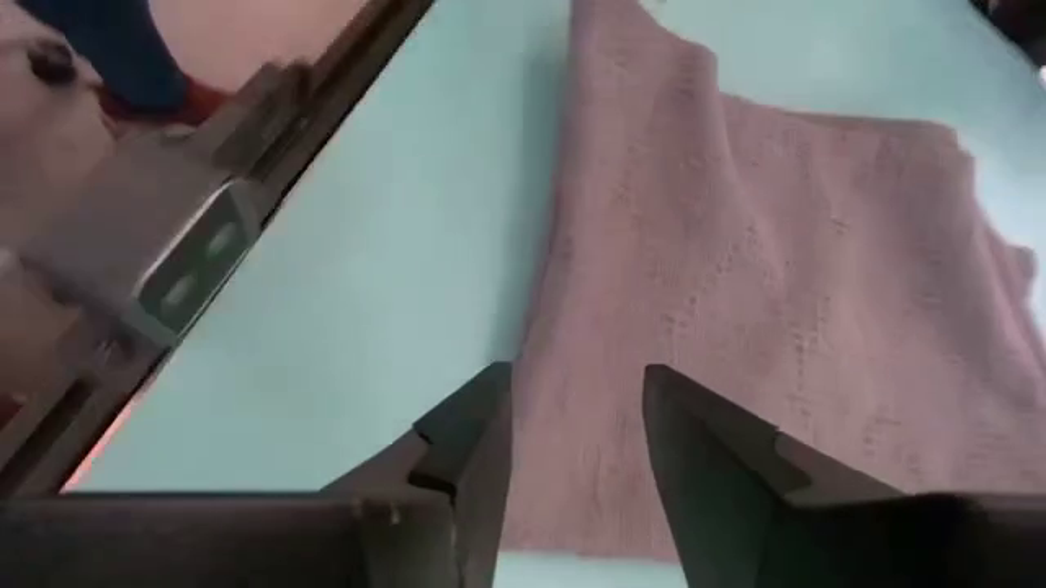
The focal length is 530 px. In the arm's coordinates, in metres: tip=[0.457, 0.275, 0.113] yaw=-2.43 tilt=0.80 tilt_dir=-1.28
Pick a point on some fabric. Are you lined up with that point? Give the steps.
Fabric: at (782, 260)
Where the gripper would land if lowered straight down: (447, 430)
Offset right in the image ≈ 0.176 m
Offset up in the image ≈ 0.097 m
Image right, in the arm's axes = (cos(yaw), sin(yaw)) = (cos(-2.43), sin(-2.43)) = (-0.757, -0.653)
Image up, in the arm's axes = (-sin(yaw), cos(yaw)) = (0.653, -0.757)
Move = offset right × image right + offset up × image up = 0.176 × (-0.757, -0.653) + 0.097 × (0.653, -0.757) = (-0.070, -0.188) m
Target = tip + move = (0.457, 0.275) + (-0.070, -0.188) = (0.387, 0.087) m
Distance to move = √((-0.070)² + (-0.188)²) = 0.201 m
Lined up (within 0.02 m)? 0.201 ≥ 0.02, so no
